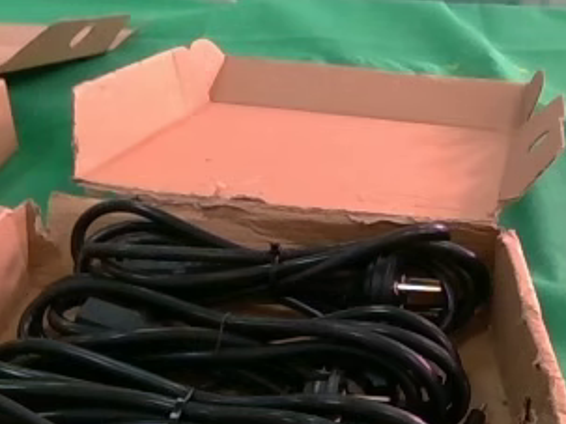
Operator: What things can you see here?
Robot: Black cables, cardboard boxes, green cloth
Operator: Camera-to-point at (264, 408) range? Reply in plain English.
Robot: Depth: 26.9 centimeters.
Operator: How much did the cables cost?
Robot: Can't tell from a photo
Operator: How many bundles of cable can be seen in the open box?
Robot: There are three bundles of cable in view.
